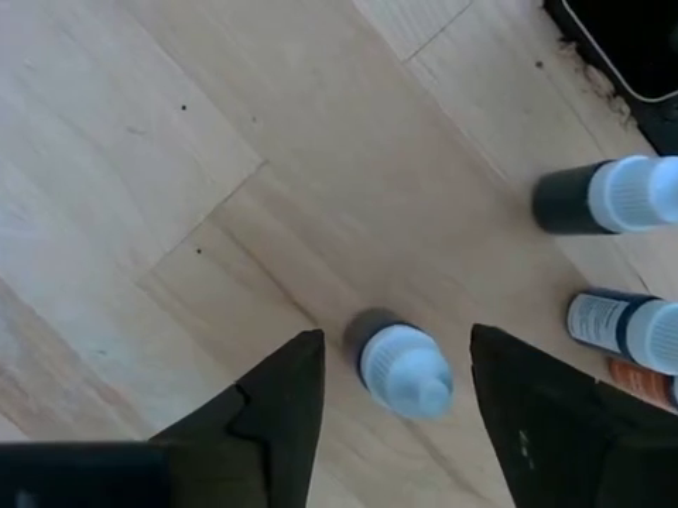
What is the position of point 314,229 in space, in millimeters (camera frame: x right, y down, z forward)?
(-7, -7, 125)

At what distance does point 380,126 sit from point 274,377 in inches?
3.06

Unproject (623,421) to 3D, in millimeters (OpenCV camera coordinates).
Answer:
(39, 23, 61)

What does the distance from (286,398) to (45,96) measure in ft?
0.33

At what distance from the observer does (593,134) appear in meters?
0.13

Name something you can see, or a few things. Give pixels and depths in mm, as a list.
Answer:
- small dark food coloring bottle (401, 370): 88 mm

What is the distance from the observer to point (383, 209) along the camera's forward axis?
127 millimetres

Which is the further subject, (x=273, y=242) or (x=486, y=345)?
(x=273, y=242)

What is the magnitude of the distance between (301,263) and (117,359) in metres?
0.05

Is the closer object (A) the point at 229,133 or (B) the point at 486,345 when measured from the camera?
(B) the point at 486,345

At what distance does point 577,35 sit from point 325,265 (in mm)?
97

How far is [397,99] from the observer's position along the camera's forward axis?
4.98 inches

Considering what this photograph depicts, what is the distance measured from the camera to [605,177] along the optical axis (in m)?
0.10

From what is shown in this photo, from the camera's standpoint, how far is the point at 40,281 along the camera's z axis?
117 mm

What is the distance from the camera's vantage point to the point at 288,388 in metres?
0.07

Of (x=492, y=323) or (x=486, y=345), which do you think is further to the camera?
(x=492, y=323)

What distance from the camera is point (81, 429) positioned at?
11.9 cm

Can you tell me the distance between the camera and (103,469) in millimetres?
36
